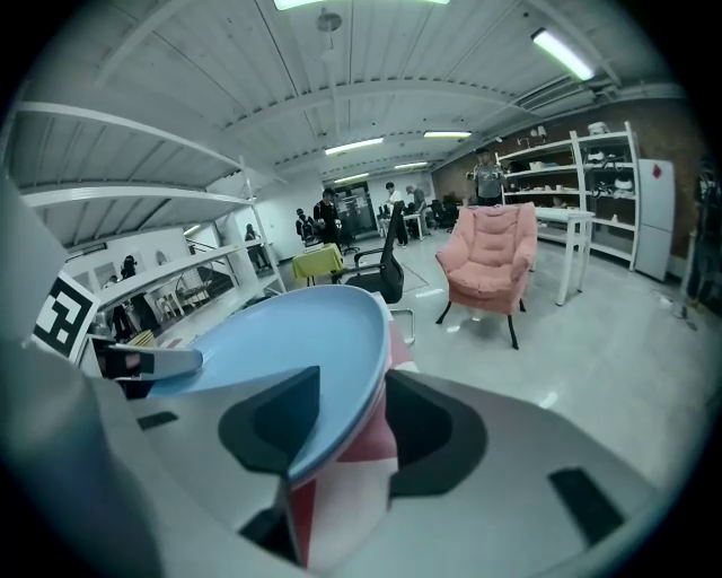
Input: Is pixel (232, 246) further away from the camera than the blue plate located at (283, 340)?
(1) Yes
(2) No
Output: (1)
